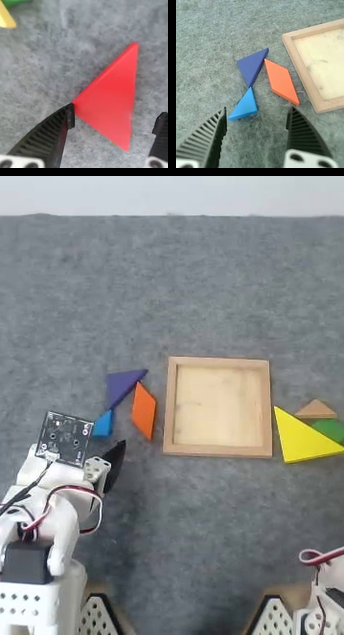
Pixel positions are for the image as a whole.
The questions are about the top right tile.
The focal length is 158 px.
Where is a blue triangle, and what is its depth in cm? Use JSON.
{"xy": [246, 106], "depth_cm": 18.0}
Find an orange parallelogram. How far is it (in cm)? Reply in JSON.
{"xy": [282, 81], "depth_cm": 19.1}
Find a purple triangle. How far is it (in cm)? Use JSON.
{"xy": [252, 65], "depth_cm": 21.1}
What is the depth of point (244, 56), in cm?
23.0
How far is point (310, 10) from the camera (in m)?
0.250
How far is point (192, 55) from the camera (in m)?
0.248
